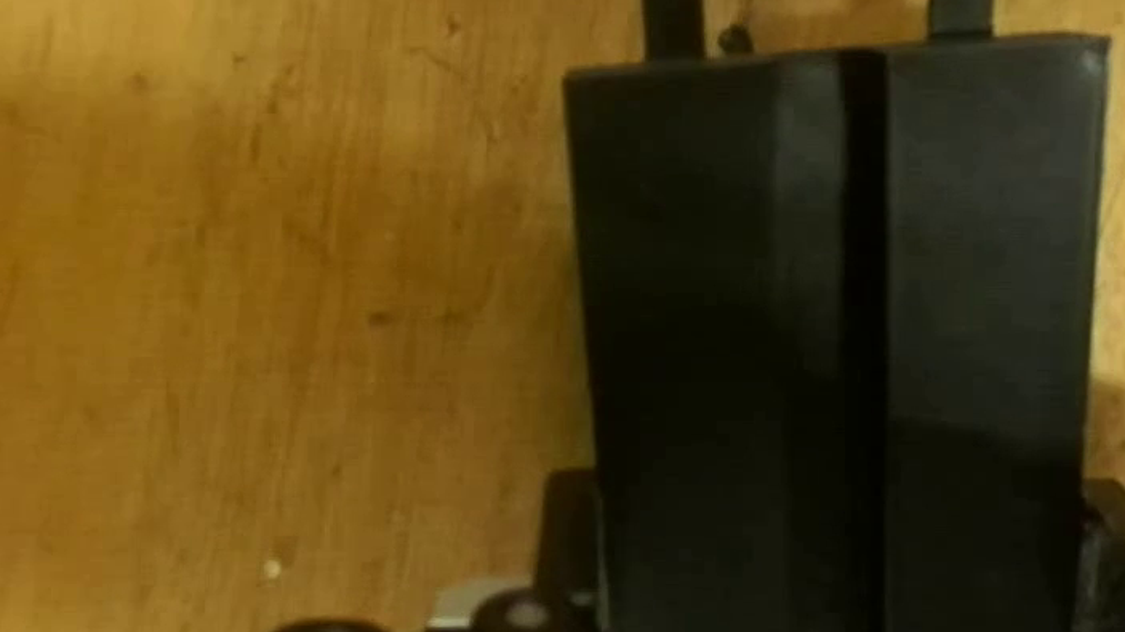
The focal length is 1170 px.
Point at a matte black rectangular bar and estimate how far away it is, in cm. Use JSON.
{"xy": [994, 127], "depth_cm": 13.9}
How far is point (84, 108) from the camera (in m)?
0.170
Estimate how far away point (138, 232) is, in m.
0.174
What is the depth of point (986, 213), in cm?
14.2
